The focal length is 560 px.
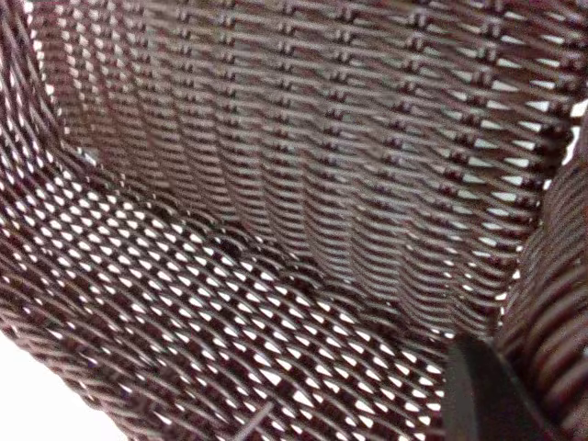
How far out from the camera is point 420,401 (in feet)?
0.673
